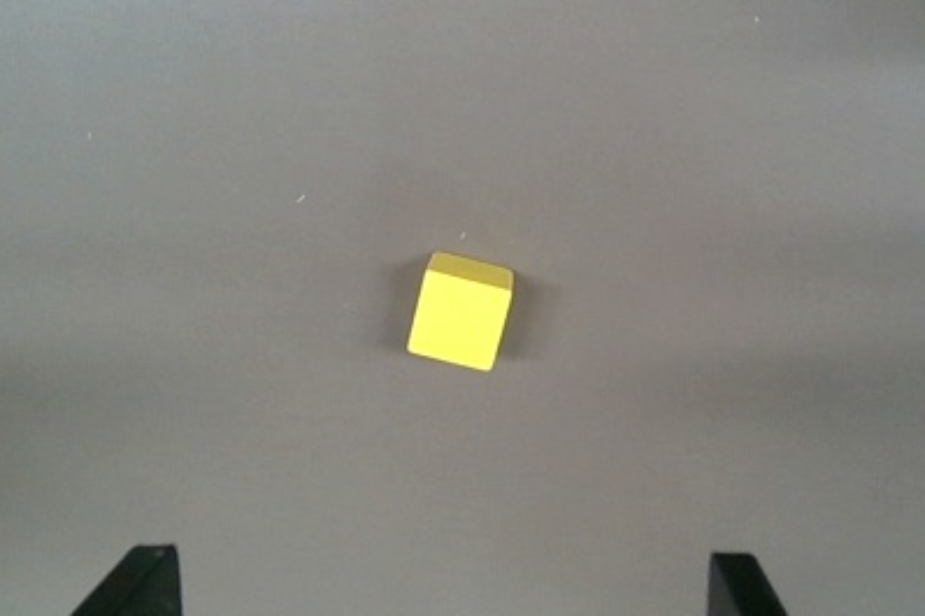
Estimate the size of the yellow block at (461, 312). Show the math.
Actual size ~ 6.0 cm
Edges: (449, 362), (474, 261)
Size in pixels = sqrt((474 - 449)**2 + (362 - 261)**2) = 104 px
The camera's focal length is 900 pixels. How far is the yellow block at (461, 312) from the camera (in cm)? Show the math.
Depth = focal length * actual size / size in pixels = 900 * 6.0 / 104 = 51.9 cm
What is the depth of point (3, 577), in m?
0.60
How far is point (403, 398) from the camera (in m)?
0.56
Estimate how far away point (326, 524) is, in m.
0.58
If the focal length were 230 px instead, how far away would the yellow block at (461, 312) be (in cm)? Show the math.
Depth = focal length * actual size / size in pixels = 230 * 6.0 / 104 = 13.3 cm
